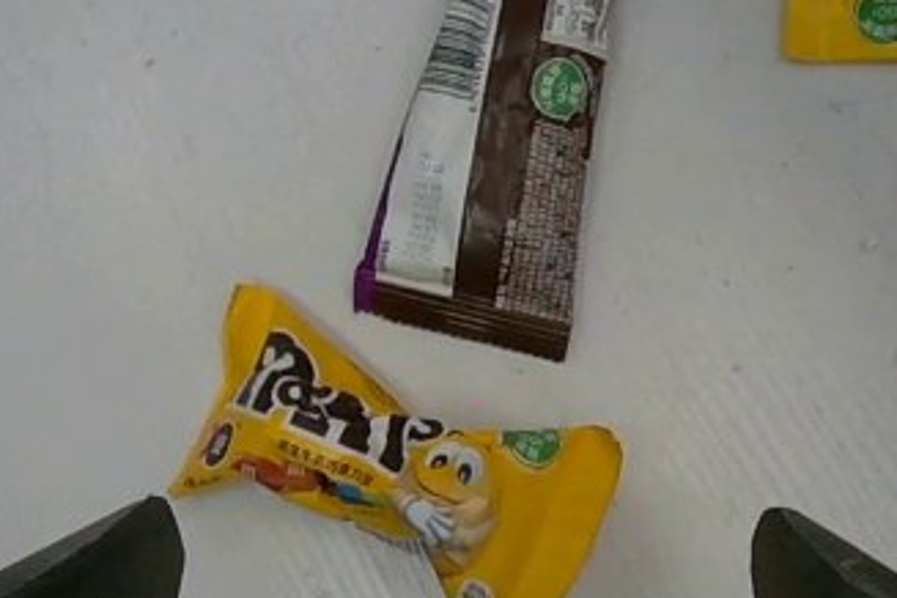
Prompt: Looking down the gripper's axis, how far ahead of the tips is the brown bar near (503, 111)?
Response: ~0.163 m

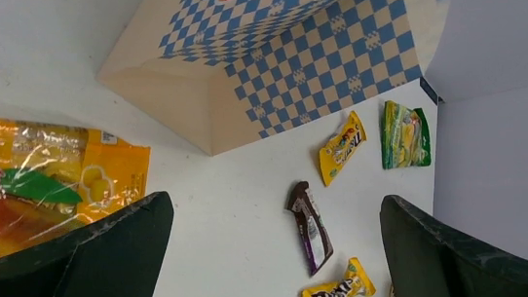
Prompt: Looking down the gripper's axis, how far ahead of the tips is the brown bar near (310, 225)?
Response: ~0.185 m

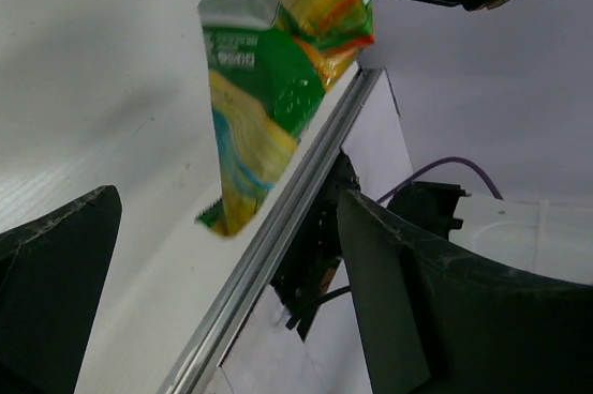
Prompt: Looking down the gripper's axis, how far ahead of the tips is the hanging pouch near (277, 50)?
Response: ~0.032 m

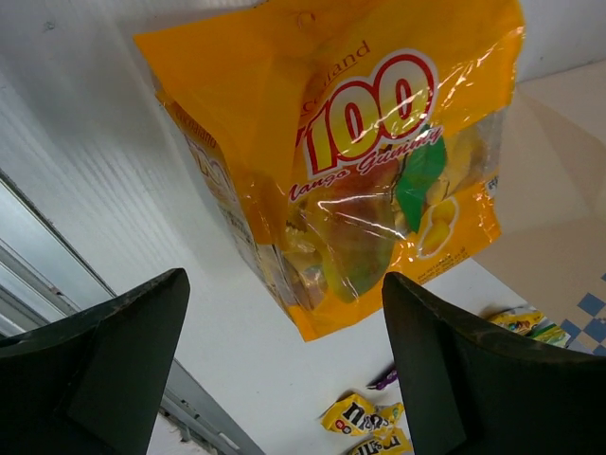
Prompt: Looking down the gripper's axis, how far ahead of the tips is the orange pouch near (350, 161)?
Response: ~0.021 m

